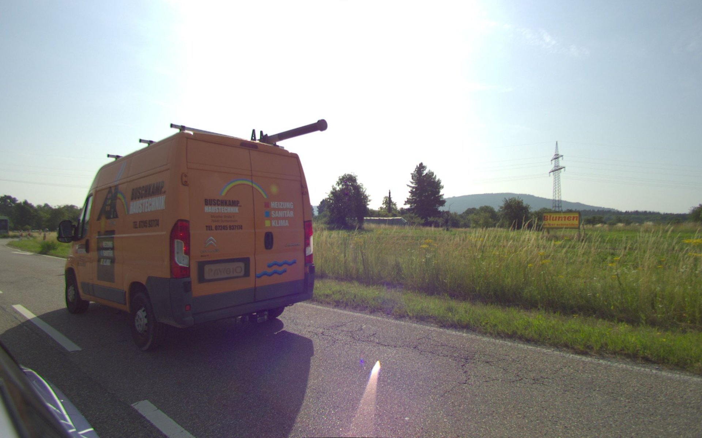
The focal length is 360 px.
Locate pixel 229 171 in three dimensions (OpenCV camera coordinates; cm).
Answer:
(-101, -39, 314)

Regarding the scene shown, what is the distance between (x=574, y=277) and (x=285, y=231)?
17.8ft

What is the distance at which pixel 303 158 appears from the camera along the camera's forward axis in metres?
3.80

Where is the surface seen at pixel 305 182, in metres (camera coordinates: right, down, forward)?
(-0.41, -0.36, 3.78)

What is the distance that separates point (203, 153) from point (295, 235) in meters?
1.15

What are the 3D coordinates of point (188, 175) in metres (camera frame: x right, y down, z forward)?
(-1.55, -0.41, 3.62)

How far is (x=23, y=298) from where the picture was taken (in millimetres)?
7694

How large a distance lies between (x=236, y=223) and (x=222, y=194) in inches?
12.1

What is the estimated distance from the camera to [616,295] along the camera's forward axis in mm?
5630

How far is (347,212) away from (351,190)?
291 mm

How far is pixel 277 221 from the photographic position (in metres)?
3.46

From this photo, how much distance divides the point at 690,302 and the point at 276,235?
18.6 ft

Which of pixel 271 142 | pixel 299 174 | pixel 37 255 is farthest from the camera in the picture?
pixel 37 255

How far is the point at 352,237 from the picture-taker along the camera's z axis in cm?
429

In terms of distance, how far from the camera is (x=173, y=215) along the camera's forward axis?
372cm

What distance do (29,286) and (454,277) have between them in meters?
10.2

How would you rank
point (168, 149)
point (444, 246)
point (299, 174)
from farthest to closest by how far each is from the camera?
point (444, 246), point (168, 149), point (299, 174)

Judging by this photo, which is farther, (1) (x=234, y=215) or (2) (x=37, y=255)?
(2) (x=37, y=255)

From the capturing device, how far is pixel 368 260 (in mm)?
4525

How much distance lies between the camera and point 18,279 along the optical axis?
10.5 metres

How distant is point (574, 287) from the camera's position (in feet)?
20.7

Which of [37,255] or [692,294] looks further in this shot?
[37,255]

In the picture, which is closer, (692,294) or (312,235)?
(312,235)
